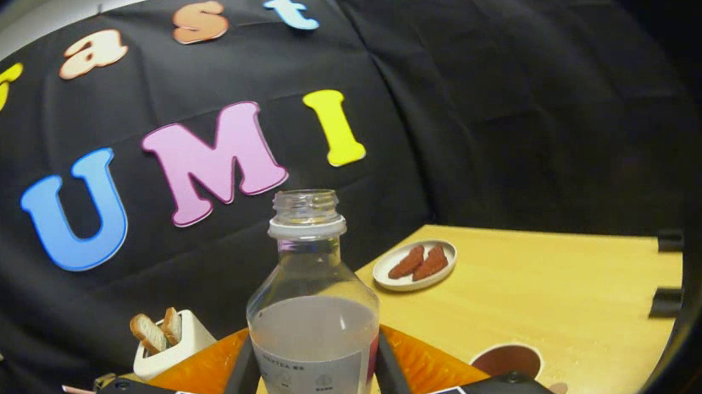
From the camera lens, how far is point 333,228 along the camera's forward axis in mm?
109

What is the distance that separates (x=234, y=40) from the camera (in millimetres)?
745

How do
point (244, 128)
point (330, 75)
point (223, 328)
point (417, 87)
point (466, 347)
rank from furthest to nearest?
point (417, 87) → point (330, 75) → point (244, 128) → point (223, 328) → point (466, 347)

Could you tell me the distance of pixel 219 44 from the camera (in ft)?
2.341

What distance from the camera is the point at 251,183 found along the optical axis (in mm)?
726

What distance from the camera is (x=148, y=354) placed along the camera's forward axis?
0.274m

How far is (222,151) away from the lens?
685mm

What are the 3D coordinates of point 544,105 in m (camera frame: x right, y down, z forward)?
(0.707, -0.392, 0.770)

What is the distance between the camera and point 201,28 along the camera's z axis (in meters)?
0.679

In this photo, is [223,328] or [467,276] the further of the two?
[223,328]

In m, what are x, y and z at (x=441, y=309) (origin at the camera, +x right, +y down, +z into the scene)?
(0.177, 0.237, 0.464)

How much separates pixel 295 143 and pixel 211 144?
0.856 feet

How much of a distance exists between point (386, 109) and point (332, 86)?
0.273m

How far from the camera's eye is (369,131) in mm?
1034

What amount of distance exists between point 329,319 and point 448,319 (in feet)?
1.387

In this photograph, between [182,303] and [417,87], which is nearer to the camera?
[182,303]

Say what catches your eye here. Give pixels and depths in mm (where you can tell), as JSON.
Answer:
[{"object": "bottle", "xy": [312, 341], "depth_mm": 94}, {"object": "wooden table", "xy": [558, 298]}]

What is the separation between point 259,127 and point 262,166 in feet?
0.465
